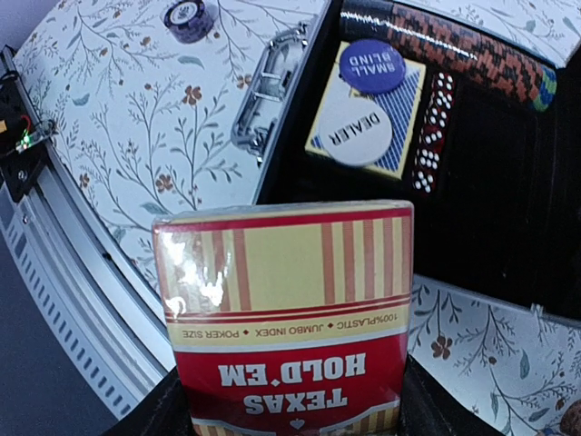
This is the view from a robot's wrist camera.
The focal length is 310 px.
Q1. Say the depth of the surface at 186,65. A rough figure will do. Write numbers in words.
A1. Twenty-four centimetres.

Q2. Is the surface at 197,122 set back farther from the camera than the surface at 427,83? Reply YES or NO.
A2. YES.

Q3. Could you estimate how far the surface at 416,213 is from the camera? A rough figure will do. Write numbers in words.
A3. Nineteen centimetres.

